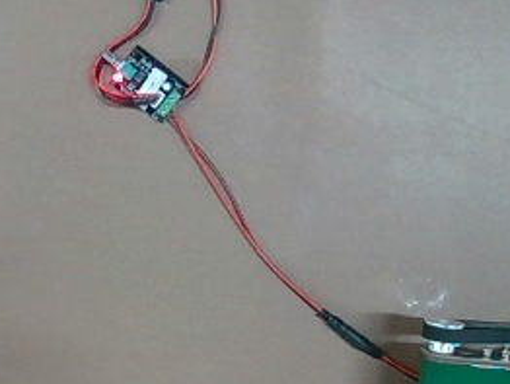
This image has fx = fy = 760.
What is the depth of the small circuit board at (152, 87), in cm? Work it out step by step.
Physical size ≈ 5.1 cm
Endpoints: (120, 61), (175, 105)
Size in the image = √((175 − 120)² + (105 − 61)²) = 70 px
Depth = focal length × physical size ÷ size in the image = 760 × 5.1 ÷ 70 = 55.4 cm
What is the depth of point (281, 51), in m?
0.560
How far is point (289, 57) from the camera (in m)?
0.561
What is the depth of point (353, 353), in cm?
59.3
